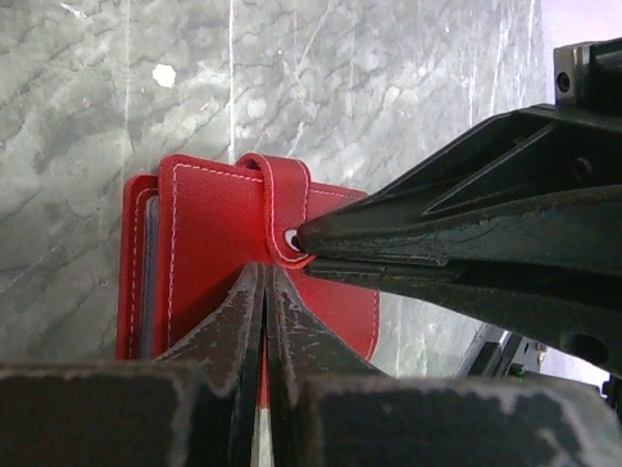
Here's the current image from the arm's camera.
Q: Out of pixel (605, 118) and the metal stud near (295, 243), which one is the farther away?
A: The metal stud near (295, 243), it's more distant.
